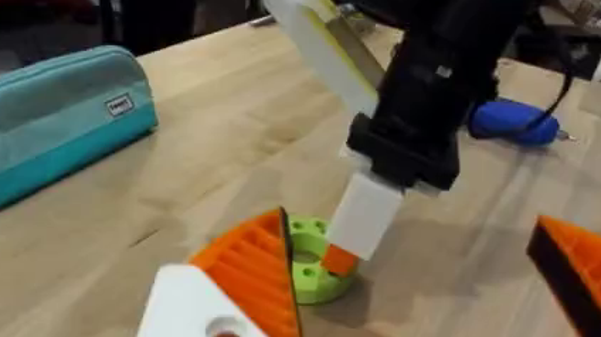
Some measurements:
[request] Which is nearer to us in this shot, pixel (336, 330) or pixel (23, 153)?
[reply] pixel (336, 330)
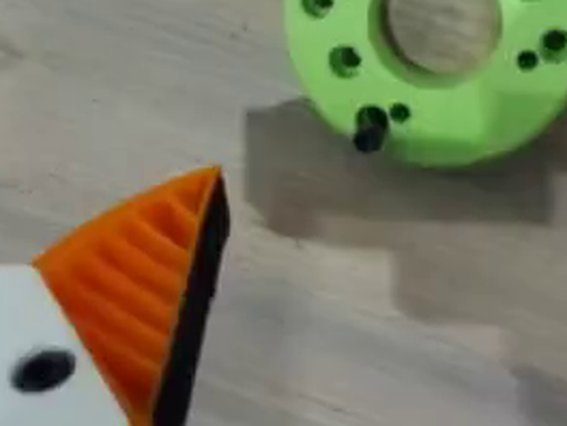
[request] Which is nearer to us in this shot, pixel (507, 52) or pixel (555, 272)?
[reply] pixel (507, 52)
